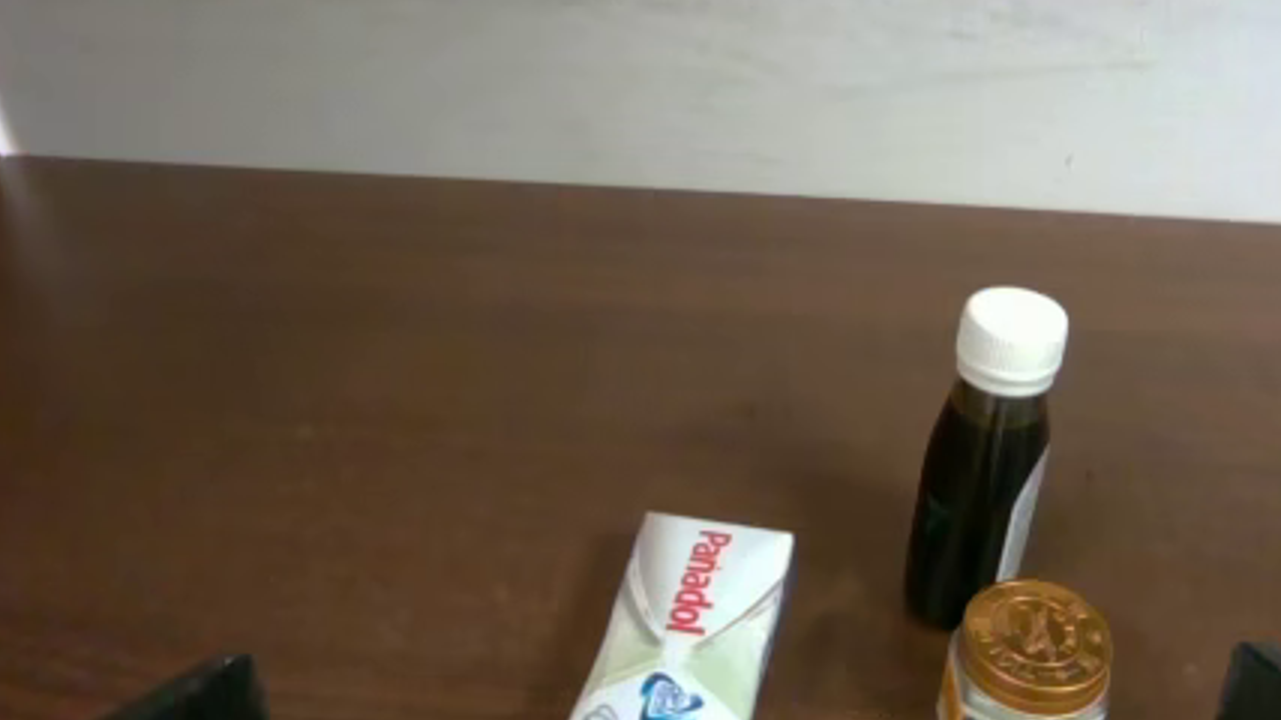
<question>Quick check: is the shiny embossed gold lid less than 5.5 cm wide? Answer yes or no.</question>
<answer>Yes</answer>
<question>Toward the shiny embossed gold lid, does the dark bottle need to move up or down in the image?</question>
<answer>Down</answer>
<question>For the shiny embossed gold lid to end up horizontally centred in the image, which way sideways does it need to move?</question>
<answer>Left</answer>
